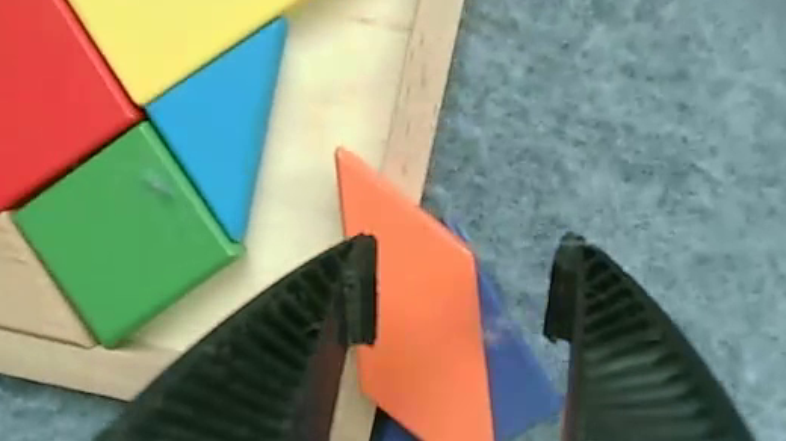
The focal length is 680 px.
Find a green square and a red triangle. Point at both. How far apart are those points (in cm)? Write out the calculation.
Green square: at (124, 233), depth ≈ 14.4 cm
Red triangle: at (23, 97), depth ≈ 14.5 cm
Difference in the image plane ≈ 3.6 cm
Depth difference = 14.5 − 14.4 = 0.1 cm
Total distance = √(difference in the image plane² + depth difference²) = √(3.6² + 0.1²) = 3.6 cm
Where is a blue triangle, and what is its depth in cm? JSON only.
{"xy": [212, 118], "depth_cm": 14.4}
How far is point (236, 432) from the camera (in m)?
0.08
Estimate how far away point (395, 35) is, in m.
0.15
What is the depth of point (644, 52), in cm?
15.0
